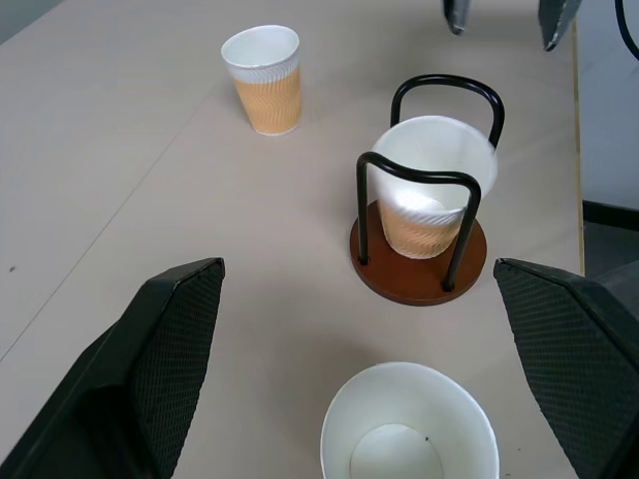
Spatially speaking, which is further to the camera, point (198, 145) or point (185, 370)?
point (198, 145)

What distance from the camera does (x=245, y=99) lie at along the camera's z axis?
0.40 m

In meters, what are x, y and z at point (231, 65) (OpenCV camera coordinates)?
(-0.078, -0.155, 0.360)

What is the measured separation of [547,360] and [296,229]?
279mm

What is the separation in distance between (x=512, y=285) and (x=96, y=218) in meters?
0.39

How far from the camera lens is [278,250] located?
0.34 meters

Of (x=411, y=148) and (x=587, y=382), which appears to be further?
(x=411, y=148)

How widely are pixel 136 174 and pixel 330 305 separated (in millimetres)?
252

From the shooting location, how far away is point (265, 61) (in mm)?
393

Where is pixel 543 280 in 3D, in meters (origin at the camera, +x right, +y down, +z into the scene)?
(0.046, 0.008, 0.084)

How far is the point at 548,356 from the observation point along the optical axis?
3.22 inches

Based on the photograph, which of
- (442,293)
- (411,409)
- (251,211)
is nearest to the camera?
(411,409)

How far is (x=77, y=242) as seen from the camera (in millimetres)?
373

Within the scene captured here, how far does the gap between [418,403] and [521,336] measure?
130mm

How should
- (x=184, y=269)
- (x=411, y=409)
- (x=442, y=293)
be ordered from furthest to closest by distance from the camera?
(x=442, y=293)
(x=411, y=409)
(x=184, y=269)

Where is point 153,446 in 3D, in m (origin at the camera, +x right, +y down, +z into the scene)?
(-0.027, 0.034, 0.065)

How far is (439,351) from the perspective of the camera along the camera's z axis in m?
0.28

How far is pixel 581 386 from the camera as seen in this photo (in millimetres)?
71

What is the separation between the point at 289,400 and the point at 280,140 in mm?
258

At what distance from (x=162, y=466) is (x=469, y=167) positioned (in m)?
0.24

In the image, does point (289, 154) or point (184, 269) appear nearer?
point (184, 269)

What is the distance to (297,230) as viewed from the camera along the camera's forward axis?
35.0 centimetres

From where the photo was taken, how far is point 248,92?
15.09 inches
